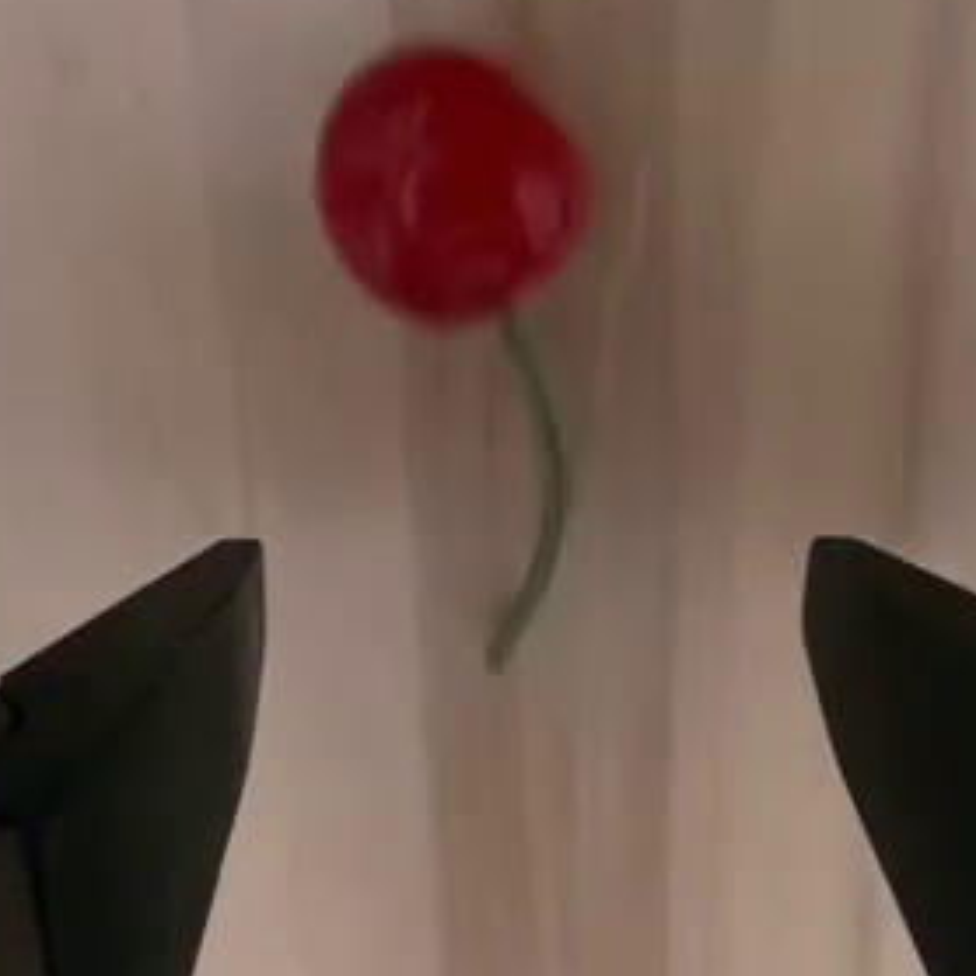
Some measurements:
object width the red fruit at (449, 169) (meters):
0.025
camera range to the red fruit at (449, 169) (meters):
0.097
